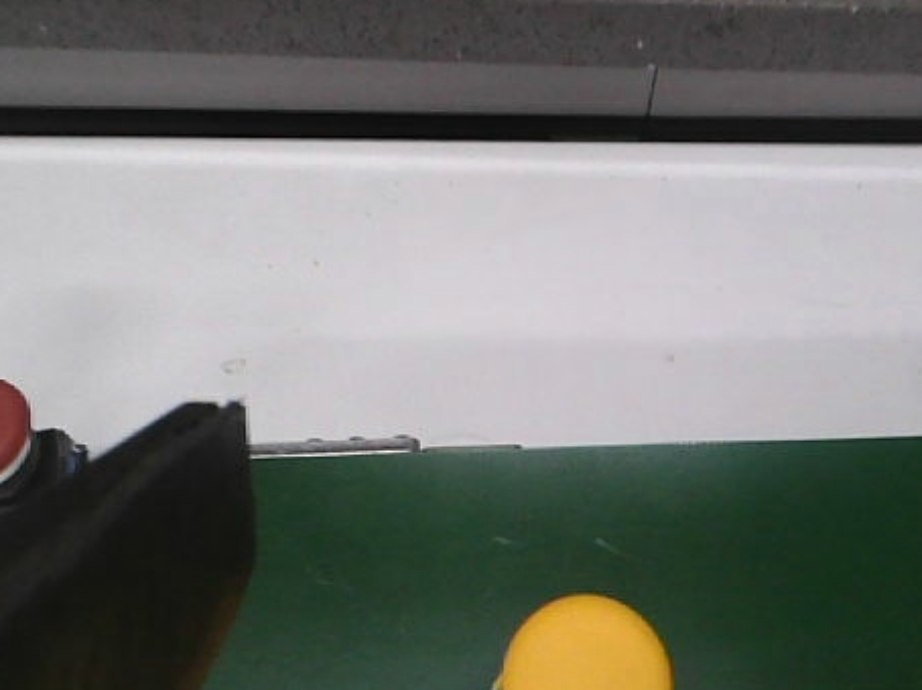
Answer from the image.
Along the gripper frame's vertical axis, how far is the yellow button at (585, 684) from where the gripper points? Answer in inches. down: 3.0
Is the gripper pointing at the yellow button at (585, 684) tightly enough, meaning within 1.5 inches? No.
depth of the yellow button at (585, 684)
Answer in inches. 7.6
